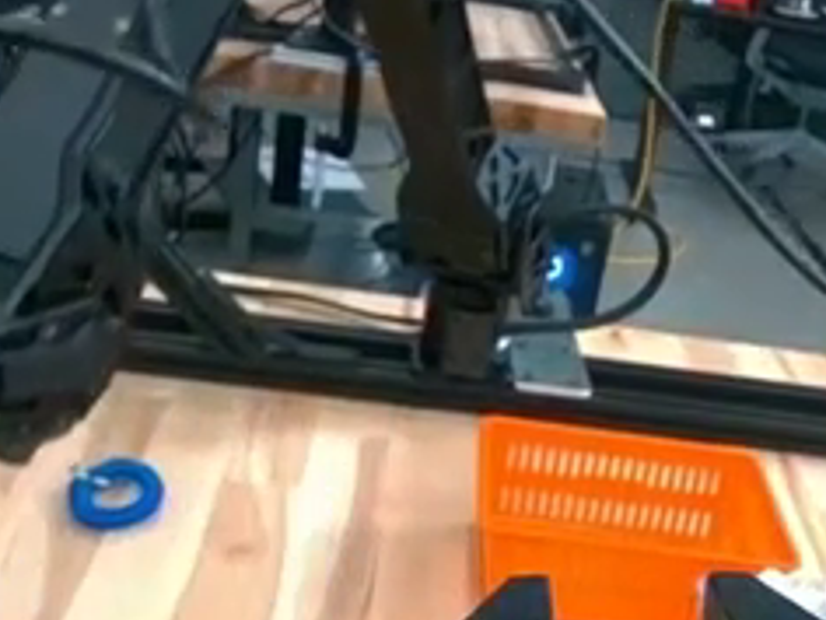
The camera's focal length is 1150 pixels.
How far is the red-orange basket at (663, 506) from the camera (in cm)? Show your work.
Physical size ≈ 16.1 cm
Opposite edges: (480, 514), (792, 554)
Size in the image = √((792 − 480)² + (554 − 514)²) = 315 px
Distance from the camera = focal length × physical size ÷ size in the image = 1150 × 16.1 ÷ 315 = 58.8 cm
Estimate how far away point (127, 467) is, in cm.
59.0
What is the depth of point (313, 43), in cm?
161.0
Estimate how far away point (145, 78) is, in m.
0.333
